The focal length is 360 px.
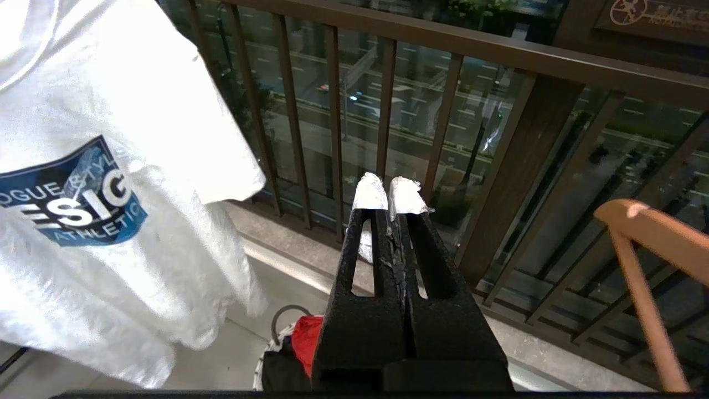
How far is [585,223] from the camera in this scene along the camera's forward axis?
769 mm

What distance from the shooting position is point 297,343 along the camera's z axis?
994mm

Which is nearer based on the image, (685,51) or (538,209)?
(685,51)

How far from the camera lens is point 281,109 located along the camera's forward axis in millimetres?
1002

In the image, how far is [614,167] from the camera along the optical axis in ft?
2.140

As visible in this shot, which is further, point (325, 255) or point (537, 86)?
point (325, 255)

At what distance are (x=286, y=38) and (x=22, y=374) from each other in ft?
5.032

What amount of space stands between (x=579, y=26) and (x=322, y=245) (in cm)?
99.8

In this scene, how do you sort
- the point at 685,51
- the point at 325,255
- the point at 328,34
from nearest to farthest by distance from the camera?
the point at 685,51 < the point at 328,34 < the point at 325,255

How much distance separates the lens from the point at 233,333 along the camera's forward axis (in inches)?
53.54

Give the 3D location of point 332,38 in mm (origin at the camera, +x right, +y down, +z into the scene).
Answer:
(-52, -336, 733)

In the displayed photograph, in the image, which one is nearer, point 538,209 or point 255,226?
point 538,209

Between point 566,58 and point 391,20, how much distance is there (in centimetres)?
28.4

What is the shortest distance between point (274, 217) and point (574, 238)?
1015mm

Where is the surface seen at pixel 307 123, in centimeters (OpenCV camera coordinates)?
(-13.9, -21.5, 99.3)

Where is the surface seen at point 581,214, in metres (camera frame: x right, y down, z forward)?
(0.485, 0.030, 0.762)

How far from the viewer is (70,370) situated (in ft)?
4.240

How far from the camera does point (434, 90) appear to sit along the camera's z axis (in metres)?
0.721

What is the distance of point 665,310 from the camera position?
0.819 meters

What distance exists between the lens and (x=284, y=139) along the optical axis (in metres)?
1.098

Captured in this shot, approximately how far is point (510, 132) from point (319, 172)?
0.612m

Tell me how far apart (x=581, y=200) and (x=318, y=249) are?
0.856m

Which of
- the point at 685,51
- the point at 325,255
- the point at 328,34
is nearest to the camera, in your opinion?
the point at 685,51
